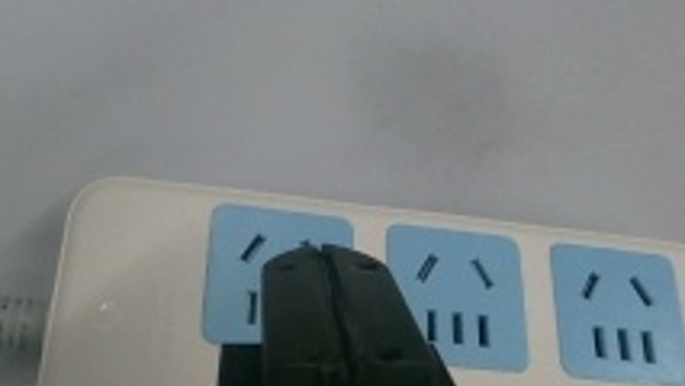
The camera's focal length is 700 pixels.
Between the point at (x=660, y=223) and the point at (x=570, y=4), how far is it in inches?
3.3
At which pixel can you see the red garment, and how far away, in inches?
not in frame
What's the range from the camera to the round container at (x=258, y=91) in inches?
no round container in this image
